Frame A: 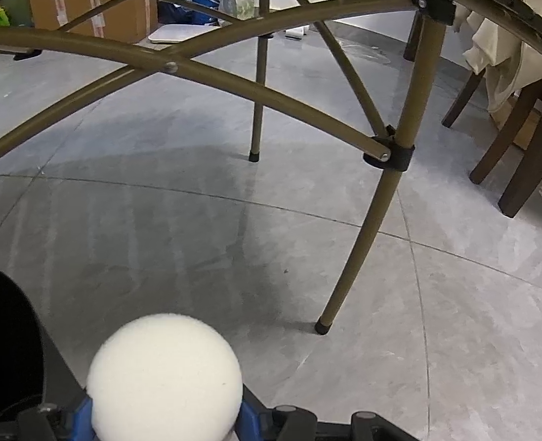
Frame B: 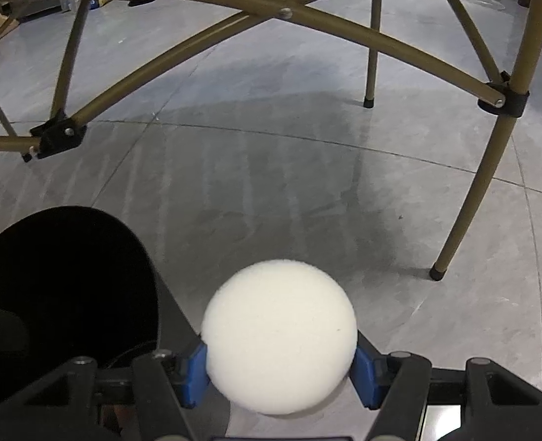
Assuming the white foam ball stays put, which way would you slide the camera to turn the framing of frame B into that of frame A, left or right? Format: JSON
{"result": "right"}
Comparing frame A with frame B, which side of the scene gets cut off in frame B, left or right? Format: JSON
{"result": "right"}
